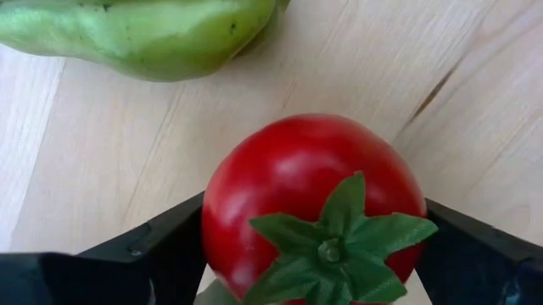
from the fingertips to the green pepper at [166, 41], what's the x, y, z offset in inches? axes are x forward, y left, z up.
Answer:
[-1.7, 1.4, 1.8]
